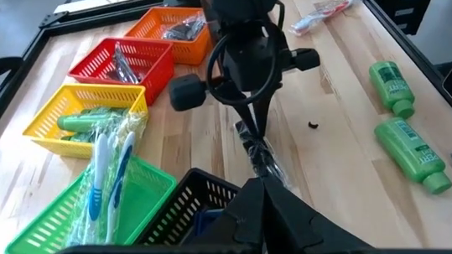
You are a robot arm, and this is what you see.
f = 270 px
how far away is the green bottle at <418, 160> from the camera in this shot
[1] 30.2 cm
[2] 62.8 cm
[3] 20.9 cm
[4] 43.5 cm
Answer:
1
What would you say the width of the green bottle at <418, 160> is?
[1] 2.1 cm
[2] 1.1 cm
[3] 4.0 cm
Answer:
3
